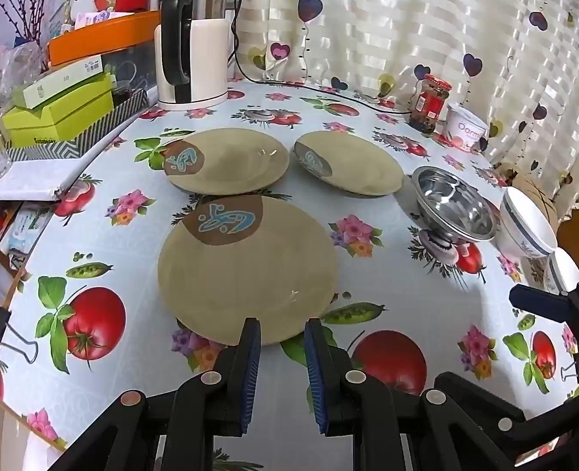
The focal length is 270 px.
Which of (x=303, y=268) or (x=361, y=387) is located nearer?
(x=361, y=387)

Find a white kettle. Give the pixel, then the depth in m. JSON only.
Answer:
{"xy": [191, 48], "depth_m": 0.346}

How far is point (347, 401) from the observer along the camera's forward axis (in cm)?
6.7

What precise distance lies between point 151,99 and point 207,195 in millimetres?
403

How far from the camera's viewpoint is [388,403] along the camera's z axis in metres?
0.061

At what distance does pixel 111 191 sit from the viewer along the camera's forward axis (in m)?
0.268

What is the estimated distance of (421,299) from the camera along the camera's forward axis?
0.222 meters

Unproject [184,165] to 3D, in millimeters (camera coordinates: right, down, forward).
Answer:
(-122, -83, 286)

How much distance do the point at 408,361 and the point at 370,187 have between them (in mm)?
203

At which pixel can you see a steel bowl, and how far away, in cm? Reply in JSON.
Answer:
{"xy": [454, 205], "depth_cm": 31.1}

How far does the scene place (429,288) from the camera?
232 millimetres

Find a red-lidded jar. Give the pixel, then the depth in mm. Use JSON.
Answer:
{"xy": [431, 102], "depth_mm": 463}

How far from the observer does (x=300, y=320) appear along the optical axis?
0.185 m

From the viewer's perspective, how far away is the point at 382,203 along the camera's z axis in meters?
0.306

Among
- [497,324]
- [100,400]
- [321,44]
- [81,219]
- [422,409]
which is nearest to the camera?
[422,409]

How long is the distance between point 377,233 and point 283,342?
6.04 inches

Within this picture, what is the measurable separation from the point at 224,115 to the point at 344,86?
357 mm

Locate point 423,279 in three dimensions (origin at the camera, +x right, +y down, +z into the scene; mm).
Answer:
(134, 41, 238)

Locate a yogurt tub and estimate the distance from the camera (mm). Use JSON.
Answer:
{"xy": [465, 128], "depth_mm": 470}

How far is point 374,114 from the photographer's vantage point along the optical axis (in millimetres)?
533

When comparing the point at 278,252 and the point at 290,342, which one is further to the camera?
the point at 278,252
